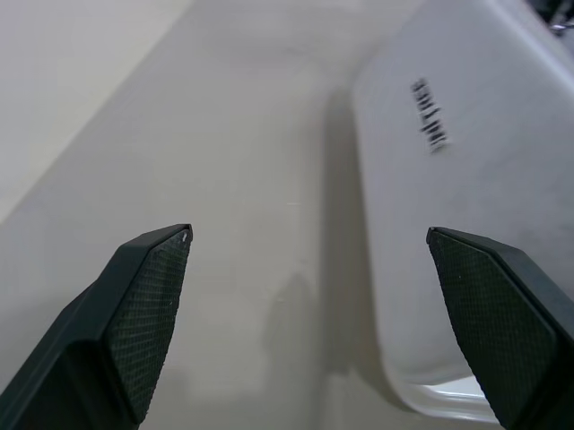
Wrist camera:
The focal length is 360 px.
- nearer the camera, the surface at (93, 129) or the surface at (152, 336): the surface at (152, 336)
- the surface at (47, 349) camera distance: 5.6 centimetres
- the surface at (156, 339)-the surface at (302, 259) closer to camera: the surface at (156, 339)
- the surface at (312, 218) distance to camera: 18.7 centimetres
- the surface at (39, 179) depth estimate: 18.7 centimetres
- point-to-point distance the surface at (152, 336)–the surface at (312, 218): 12.3 centimetres
